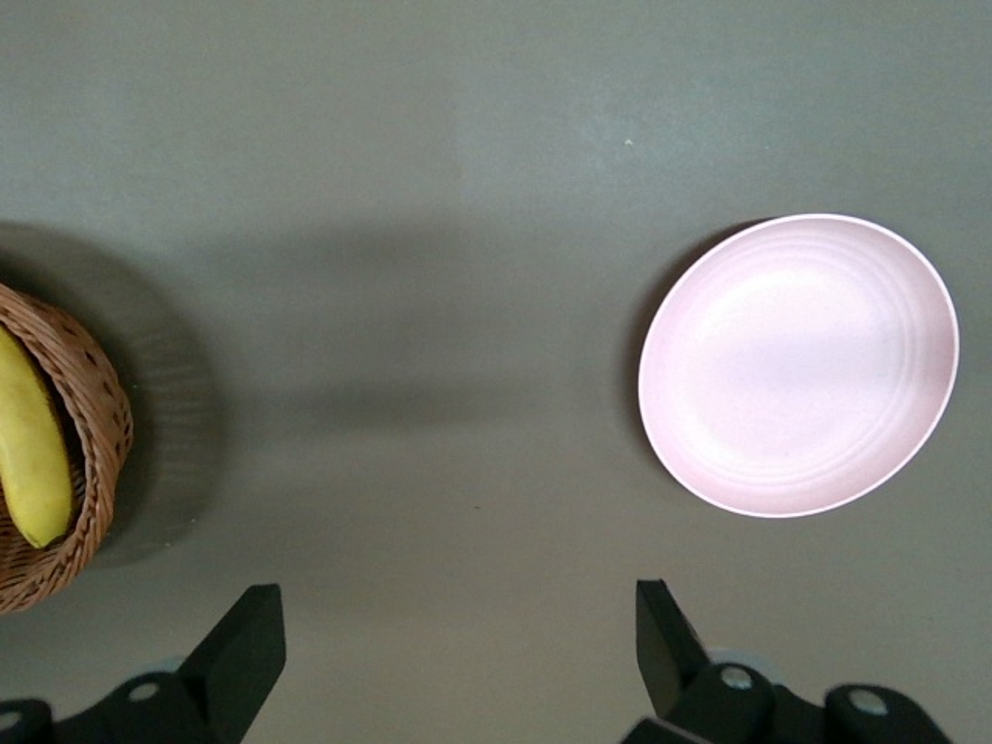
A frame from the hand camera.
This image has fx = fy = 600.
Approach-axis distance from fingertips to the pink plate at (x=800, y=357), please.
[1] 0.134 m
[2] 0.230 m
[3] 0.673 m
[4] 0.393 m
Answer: [2]
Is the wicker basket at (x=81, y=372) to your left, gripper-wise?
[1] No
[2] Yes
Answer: [2]
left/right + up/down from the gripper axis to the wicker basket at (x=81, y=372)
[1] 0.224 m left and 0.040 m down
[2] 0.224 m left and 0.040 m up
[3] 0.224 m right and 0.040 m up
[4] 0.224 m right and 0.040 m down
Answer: [2]
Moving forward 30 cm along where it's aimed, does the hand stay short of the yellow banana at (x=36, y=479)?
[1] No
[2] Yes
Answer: [1]
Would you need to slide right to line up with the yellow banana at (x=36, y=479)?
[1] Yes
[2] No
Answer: [2]
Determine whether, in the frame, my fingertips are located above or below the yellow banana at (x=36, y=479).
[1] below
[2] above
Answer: [1]
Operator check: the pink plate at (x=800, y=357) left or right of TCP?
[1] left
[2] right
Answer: [2]
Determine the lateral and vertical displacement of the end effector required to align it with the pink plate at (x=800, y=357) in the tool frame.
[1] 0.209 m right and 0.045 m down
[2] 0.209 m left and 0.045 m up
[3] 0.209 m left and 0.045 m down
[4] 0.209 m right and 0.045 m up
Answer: [4]
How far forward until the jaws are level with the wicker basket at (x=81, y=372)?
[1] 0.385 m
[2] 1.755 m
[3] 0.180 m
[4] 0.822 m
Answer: [3]
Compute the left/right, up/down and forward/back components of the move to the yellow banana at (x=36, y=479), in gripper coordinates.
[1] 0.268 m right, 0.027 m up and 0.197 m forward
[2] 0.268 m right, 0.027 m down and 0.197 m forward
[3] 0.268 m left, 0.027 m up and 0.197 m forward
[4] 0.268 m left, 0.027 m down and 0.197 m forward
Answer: [4]
